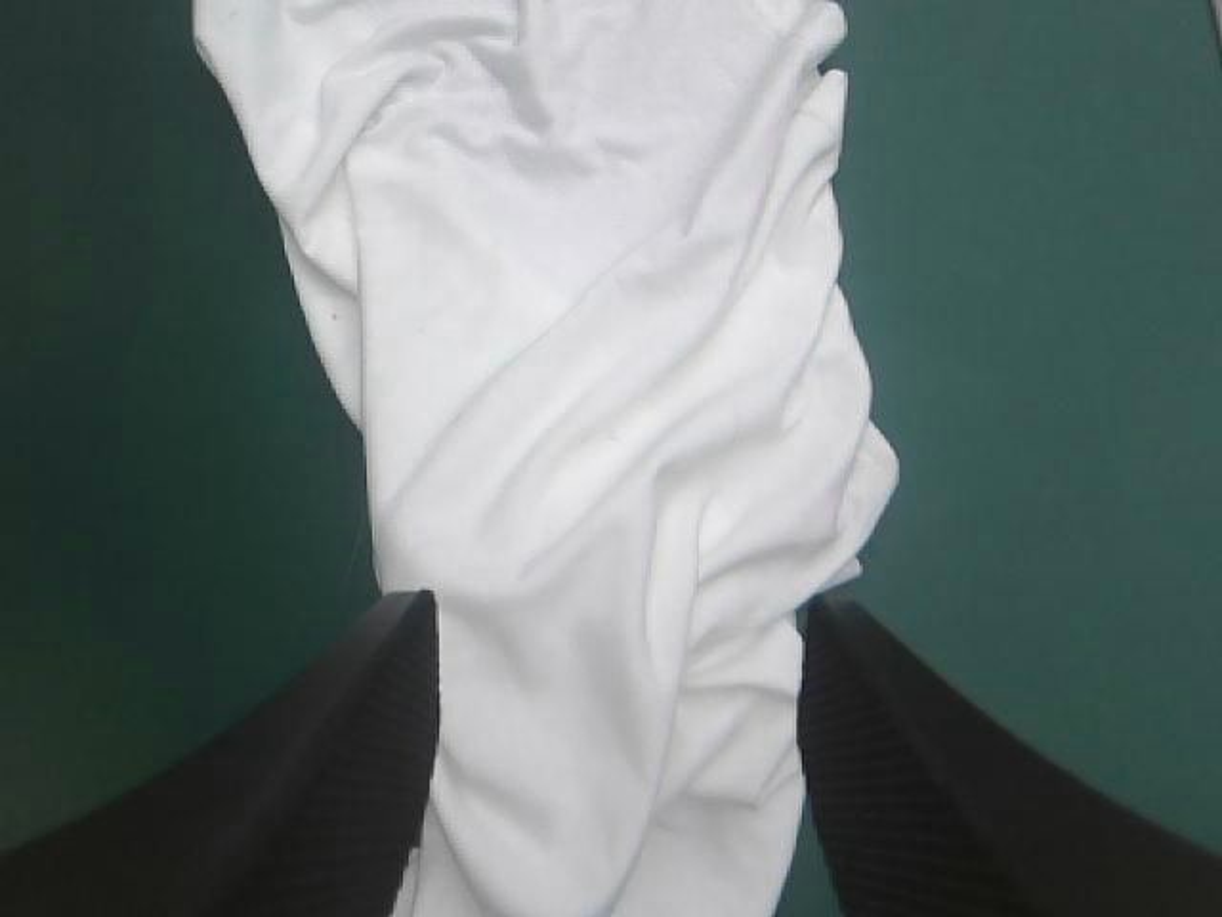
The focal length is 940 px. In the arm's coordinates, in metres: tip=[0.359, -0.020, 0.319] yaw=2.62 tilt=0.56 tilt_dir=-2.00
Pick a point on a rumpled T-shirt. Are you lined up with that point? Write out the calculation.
Rumpled T-shirt: pixel (594, 383)
Going straight down, the gripper lands at: (643, 624)
Error right in the picture ~ -0.019 m
Error up in the picture ~ 0.088 m
Picture right, in the arm's axes = (cos(yaw), sin(yaw)) = (cos(2.62), sin(2.62)) = (-0.867, 0.498)
Picture up, in the arm's axes = (-sin(yaw), cos(yaw)) = (-0.498, -0.867)
Move = error right * picture right + error up * picture up = -0.019 * (-0.867, 0.498) + 0.088 * (-0.498, -0.867) = (-0.027, -0.086) m
Target = tip + move = (0.359, -0.020) + (-0.027, -0.086) = (0.332, -0.106) m
Distance to move = sqrt((-0.027)**2 + (-0.086)**2) = 0.090 m
Lined up (within 0.02 m)? 0.090 >= 0.02, so no
